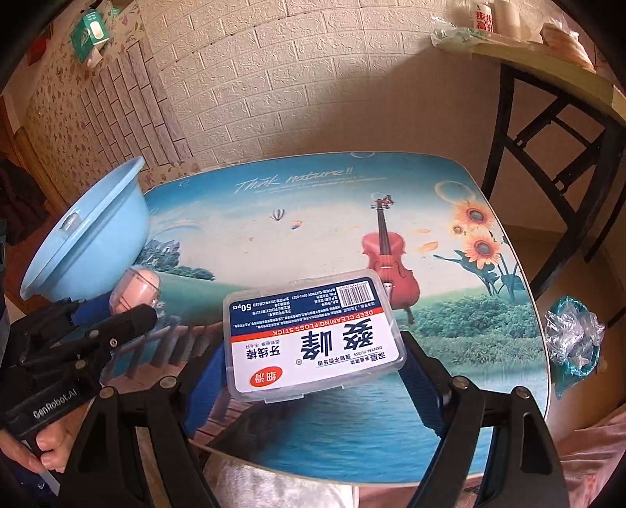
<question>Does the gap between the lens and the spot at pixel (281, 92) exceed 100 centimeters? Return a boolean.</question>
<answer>False</answer>
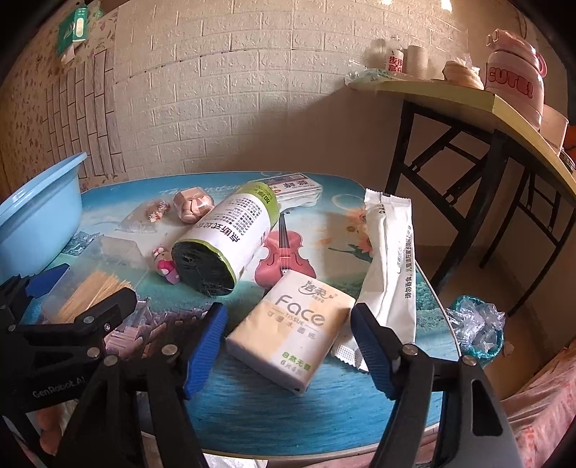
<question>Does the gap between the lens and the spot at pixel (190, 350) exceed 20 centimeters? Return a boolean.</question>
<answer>False</answer>
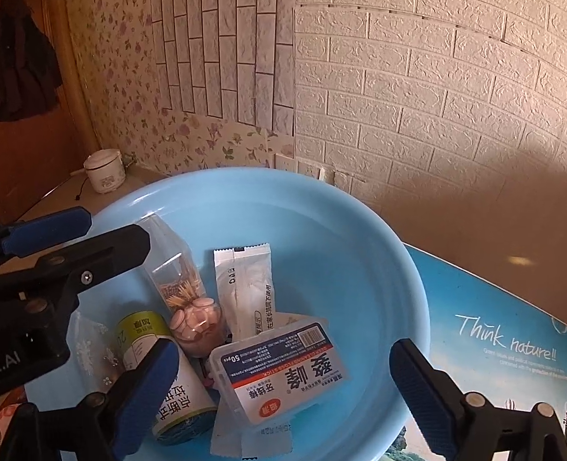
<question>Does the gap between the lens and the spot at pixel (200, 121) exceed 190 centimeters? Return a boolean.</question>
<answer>False</answer>
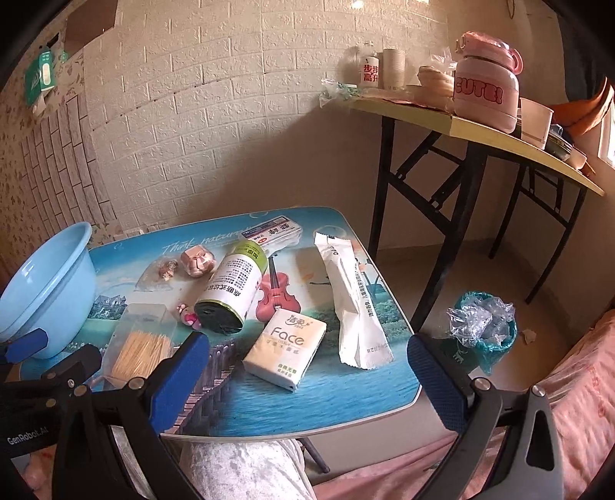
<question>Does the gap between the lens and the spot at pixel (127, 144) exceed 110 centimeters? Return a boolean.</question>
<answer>False</answer>
